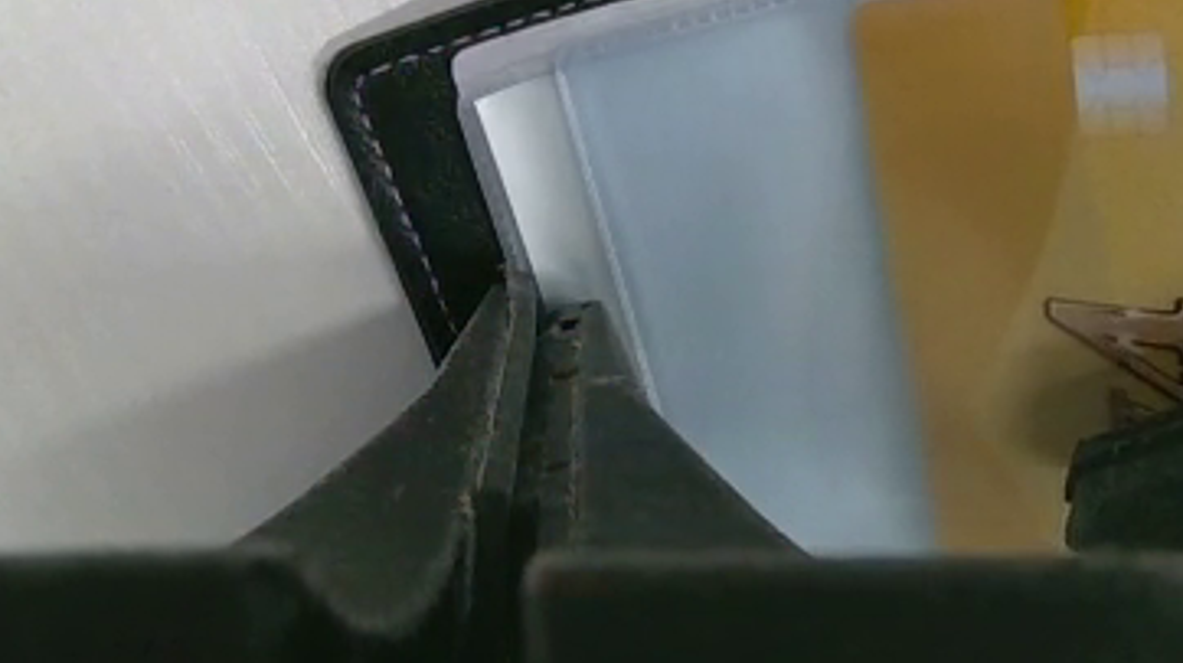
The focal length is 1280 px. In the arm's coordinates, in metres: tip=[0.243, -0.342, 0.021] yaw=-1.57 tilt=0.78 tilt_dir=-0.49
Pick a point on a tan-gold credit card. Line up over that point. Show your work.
Tan-gold credit card: pixel (1165, 184)
Spot straight below the gripper: (541, 314)
Gap right in the image ≈ 0.045 m
Gap up in the image ≈ 0.022 m
Image right, in the arm's axes = (cos(yaw), sin(yaw)) = (cos(-1.57), sin(-1.57)) = (0.001, -1.000)
Image up, in the arm's axes = (-sin(yaw), cos(yaw)) = (1.000, 0.001)
Move = gap right * image right + gap up * image up = 0.045 * (0.001, -1.000) + 0.022 * (1.000, 0.001) = (0.022, -0.045) m
New position = tip + move = (0.243, -0.342) + (0.022, -0.045) = (0.265, -0.387) m
Length of the move = sqrt(0.022^2 + (-0.045)^2) = 0.050 m
Lined up to begin with (within 0.02 m)? 0.050 >= 0.02, so no
